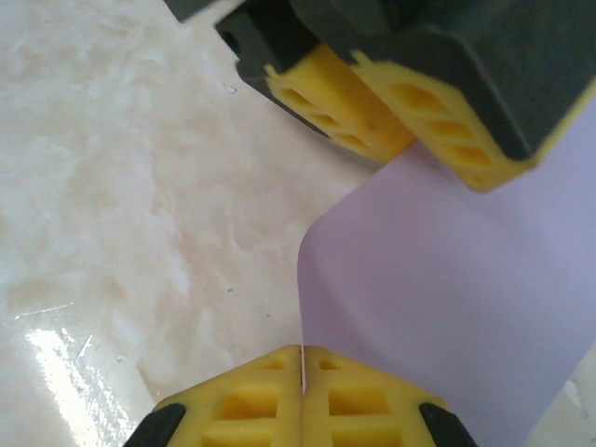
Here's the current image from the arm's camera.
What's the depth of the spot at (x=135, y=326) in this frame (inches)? The camera is 5.0 inches from the spot at (x=135, y=326).
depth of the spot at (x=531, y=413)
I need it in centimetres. Close to 12.1 centimetres.
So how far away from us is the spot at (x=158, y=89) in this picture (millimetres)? Roughly 167 millimetres.
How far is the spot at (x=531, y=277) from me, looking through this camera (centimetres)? 13.9 centimetres from the camera.
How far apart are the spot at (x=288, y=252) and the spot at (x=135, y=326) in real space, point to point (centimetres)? Roughly 5.9 centimetres.
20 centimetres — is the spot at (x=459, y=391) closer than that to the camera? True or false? true
